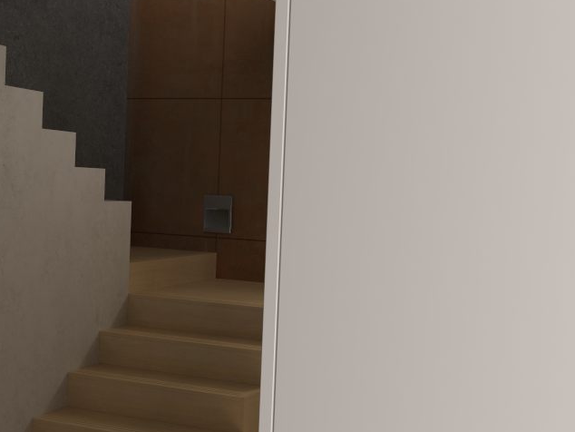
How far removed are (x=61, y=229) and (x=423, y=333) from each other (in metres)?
3.55

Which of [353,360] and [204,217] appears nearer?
[353,360]

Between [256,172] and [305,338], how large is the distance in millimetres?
4553

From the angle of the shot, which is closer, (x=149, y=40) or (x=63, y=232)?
(x=63, y=232)

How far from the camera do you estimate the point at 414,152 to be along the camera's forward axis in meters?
0.96

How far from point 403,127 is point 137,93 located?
5196 mm

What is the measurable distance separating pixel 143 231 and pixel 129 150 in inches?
23.9

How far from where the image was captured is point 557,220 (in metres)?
0.89

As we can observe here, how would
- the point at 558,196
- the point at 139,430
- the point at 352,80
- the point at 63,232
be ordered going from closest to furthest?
the point at 558,196
the point at 352,80
the point at 139,430
the point at 63,232

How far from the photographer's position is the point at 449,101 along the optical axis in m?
0.94

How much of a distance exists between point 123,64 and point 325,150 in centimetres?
518

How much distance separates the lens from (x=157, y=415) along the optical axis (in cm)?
412

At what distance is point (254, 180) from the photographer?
556 cm

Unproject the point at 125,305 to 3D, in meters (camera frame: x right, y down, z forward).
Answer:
(-0.94, 0.52, 4.78)

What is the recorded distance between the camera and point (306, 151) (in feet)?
3.35

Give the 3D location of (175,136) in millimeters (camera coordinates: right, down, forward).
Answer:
(-795, -568, 5821)

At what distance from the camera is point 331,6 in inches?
39.5

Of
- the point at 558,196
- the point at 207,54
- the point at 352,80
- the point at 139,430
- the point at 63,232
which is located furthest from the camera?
the point at 207,54

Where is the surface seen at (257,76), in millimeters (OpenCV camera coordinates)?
(-206, -955, 5535)

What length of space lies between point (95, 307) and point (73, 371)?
37 cm

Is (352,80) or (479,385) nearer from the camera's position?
(479,385)

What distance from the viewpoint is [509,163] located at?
91 cm

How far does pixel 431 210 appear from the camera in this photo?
0.95 metres
